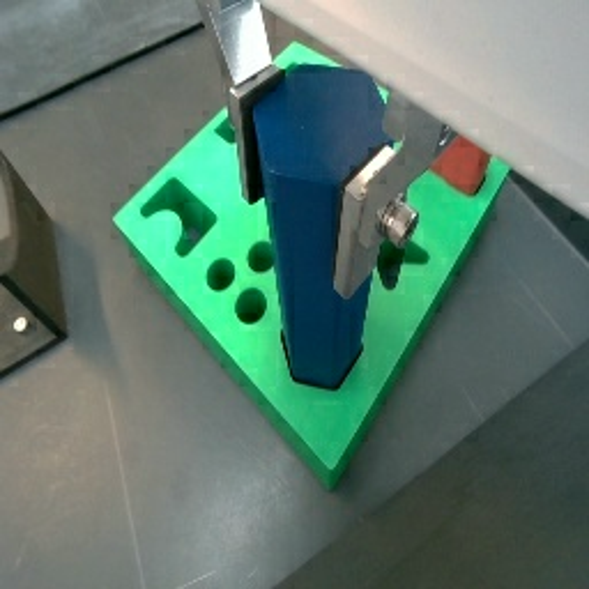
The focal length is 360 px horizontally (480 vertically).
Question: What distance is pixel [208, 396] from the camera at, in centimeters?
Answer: 27.7

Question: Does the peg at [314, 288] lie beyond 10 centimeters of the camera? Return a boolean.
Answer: true

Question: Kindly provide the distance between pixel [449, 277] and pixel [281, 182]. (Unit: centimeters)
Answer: 18.6

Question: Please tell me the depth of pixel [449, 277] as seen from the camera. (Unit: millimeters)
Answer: 260

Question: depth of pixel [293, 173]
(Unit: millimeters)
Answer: 117

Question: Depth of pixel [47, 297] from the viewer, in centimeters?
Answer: 29.0

